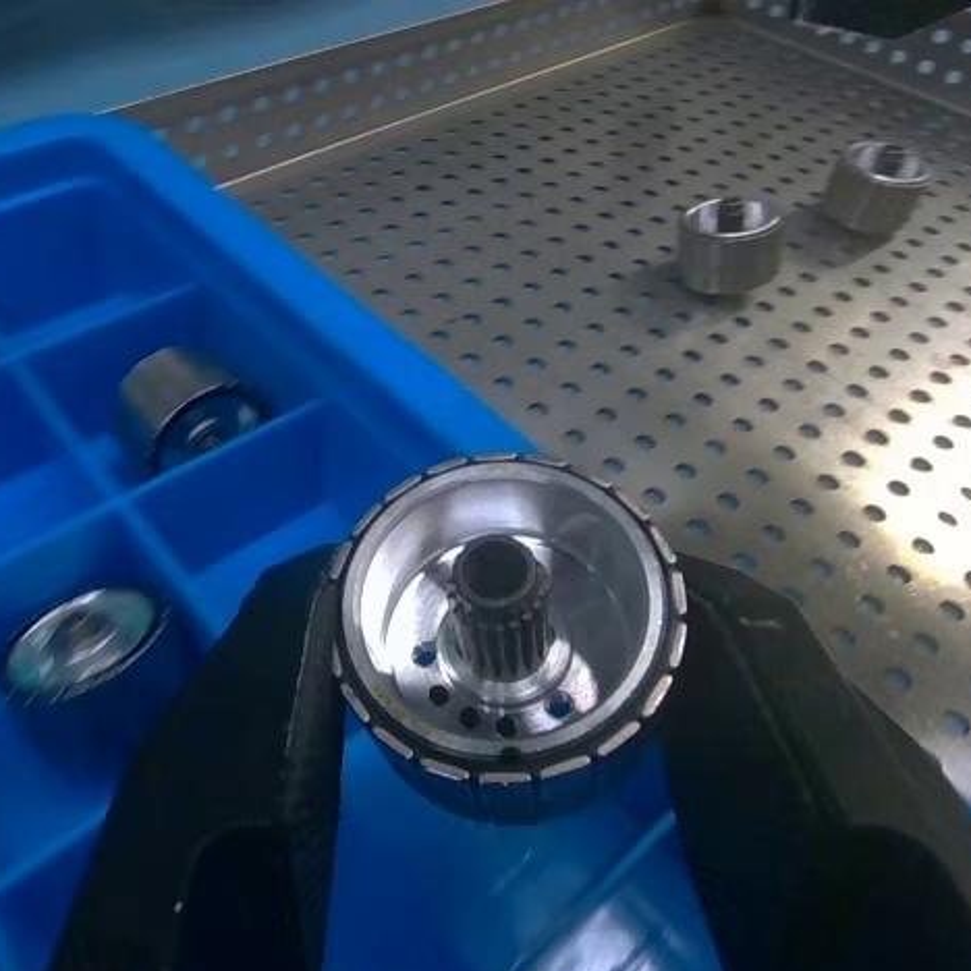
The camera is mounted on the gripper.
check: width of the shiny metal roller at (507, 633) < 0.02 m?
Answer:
no
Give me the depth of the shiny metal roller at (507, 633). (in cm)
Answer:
7.8 cm
